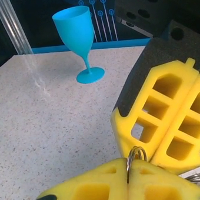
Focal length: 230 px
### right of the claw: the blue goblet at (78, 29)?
No

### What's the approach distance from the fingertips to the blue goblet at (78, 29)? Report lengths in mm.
418 mm

